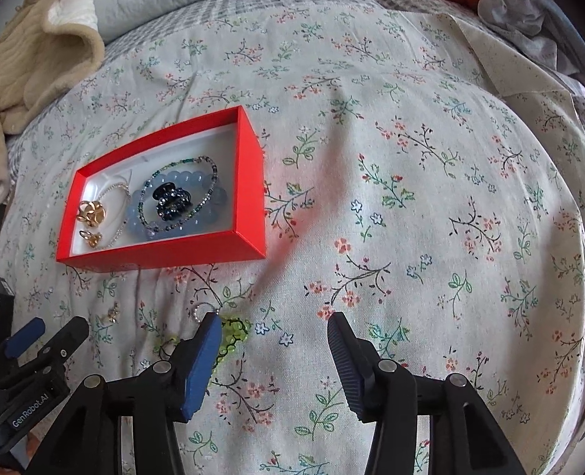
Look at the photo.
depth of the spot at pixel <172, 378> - 66 mm.
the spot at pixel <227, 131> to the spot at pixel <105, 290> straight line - 184 mm.
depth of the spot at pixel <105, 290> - 187 mm.
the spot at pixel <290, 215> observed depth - 186 mm.
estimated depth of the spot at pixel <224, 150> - 159 mm.
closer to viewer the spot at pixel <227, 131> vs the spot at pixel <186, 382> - The spot at pixel <186, 382>.
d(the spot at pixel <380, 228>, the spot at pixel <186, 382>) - 155 mm.
